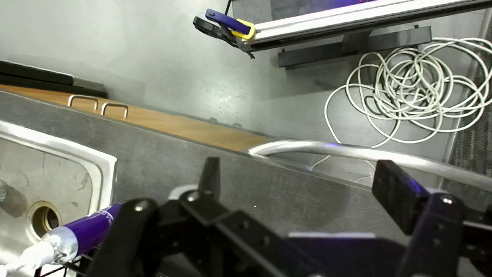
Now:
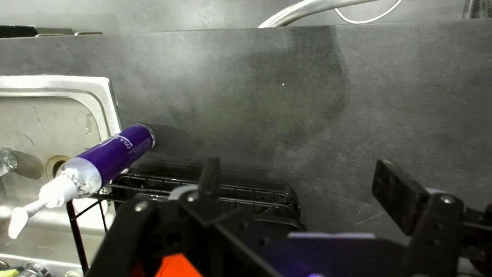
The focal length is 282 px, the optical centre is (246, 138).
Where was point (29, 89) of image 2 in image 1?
[48, 146]
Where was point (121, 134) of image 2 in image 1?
[109, 211]
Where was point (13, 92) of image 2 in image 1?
[34, 145]
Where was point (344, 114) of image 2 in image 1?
hidden
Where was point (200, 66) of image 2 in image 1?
[193, 171]
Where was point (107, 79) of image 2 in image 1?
[115, 158]
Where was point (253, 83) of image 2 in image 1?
[231, 197]
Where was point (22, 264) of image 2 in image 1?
out of view
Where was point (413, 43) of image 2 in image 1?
[361, 204]
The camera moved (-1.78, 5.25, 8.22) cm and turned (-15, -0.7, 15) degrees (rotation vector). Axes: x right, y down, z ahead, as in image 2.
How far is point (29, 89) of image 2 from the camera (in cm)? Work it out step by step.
Match in image 1: (48, 146)
Lens distortion: small
Corrected for the turn = (48, 146) rotated by (15, 0.7, -15) degrees = (52, 123)
Disparity in y = 123 − 89 = 34 px
Pixels from centre = 123 − 138 = -15 px
Depth = (focal length × move down − pixels from centre × move ahead) ÷ disparity = (282 × 5.25 − (-15) × 8.22) ÷ 34 = (1480.5 − (-123.3)) ÷ 34 = 1603.8 ÷ 34 = 47.2 cm
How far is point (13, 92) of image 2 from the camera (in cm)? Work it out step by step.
Match in image 1: (34, 145)
Lens distortion: small
Corrected for the turn = (34, 145) rotated by (15, 0.7, -15) degrees = (38, 126)
Disparity in y = 126 − 92 = 34 px
Pixels from centre = 126 − 138 = -12 px
Depth = (focal length × move down − pixels from centre × move ahead) ÷ disparity = (282 × 5.25 − (-12) × 8.22) ÷ 34 = (1480.5 − (-98.64)) ÷ 34 = 1579.14 ÷ 34 = 46.4 cm
